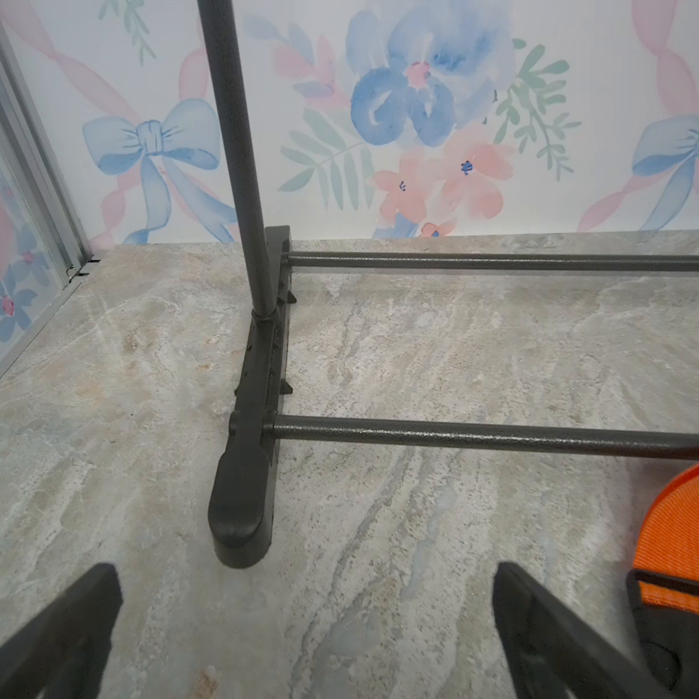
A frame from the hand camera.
Input: How far are the tips of the gripper jaws from the orange strap near x=682, y=549?
Output: about 18.7 cm
